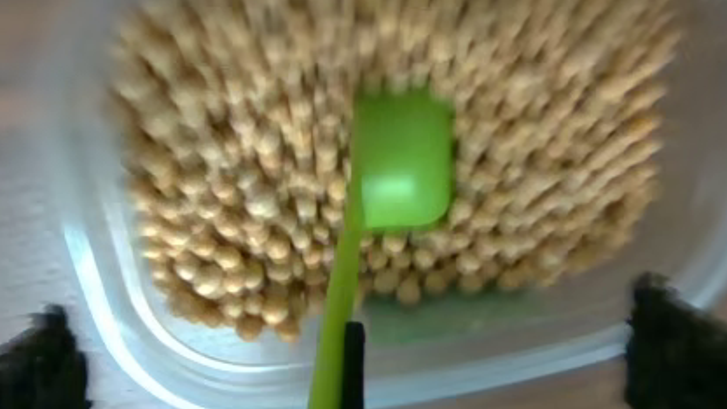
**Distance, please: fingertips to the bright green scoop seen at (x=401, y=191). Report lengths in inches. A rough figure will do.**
2 in

